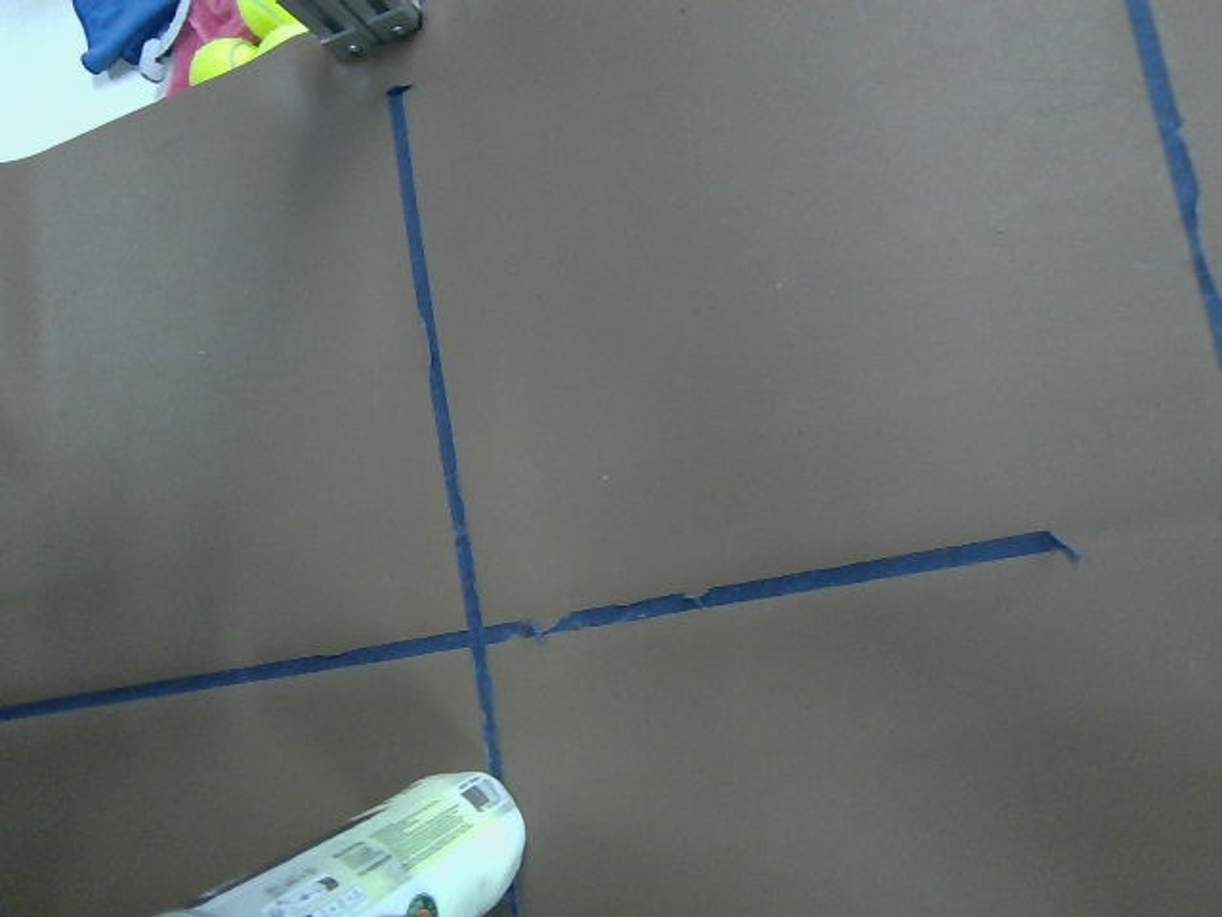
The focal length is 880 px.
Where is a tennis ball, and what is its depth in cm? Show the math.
Position in the image: (218, 56)
Edges: (190, 68), (248, 44)
Apparent size = √((248 − 190)² + (68 − 44)²) = 63 px
Real size ≈ 4.9 cm
Distance from the camera = focal length × real size / apparent size = 880 × 4.9 / 63 = 68.4 cm
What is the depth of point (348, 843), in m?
0.383
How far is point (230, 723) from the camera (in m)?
0.561
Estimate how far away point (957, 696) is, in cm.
42.3
